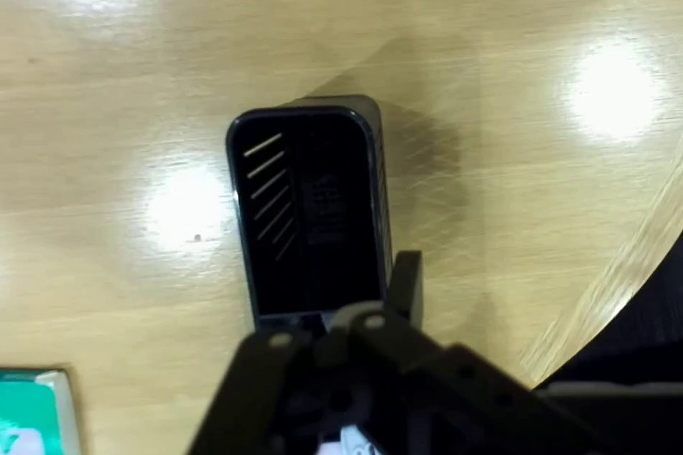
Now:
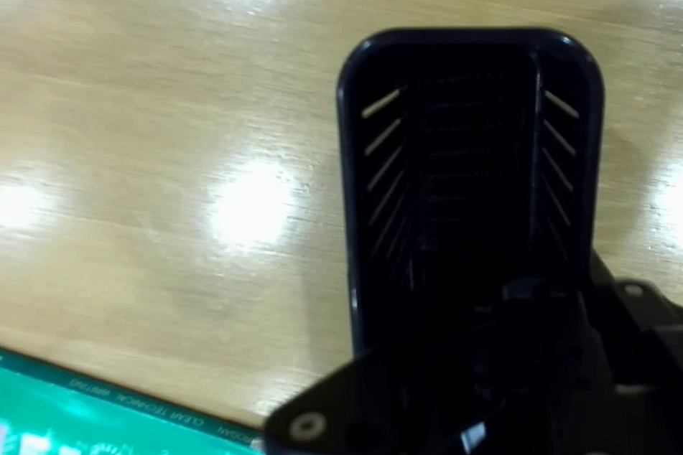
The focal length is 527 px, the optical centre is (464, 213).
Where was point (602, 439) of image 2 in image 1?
on the gripper
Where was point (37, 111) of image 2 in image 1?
out of view
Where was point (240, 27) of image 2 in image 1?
out of view
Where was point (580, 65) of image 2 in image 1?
moved
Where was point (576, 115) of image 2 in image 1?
moved
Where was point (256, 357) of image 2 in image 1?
[17, 305]
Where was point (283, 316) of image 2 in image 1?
[25, 263]
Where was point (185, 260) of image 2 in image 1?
out of view
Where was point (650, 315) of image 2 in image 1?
on the gripper
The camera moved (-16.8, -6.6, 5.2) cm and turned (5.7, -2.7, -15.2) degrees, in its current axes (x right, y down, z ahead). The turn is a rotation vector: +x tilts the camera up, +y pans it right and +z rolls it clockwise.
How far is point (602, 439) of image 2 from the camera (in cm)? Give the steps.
Same point in image 1: it moves with the camera, so can't triangulate
Depth ≈ 7.4 cm
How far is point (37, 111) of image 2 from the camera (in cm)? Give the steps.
Same point in image 1: out of view, so can't triangulate
Depth ≈ 28.7 cm
